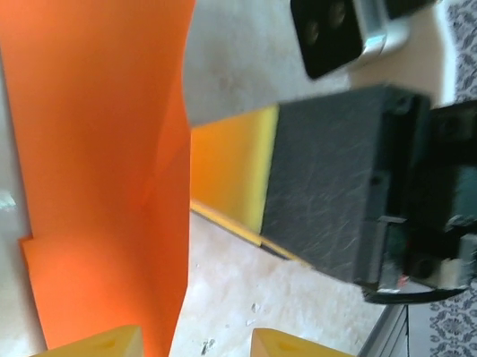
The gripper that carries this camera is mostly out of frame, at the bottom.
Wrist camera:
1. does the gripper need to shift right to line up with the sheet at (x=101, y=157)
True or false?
False.
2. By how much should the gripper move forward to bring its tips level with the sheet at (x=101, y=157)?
Roughly 6.0 cm.
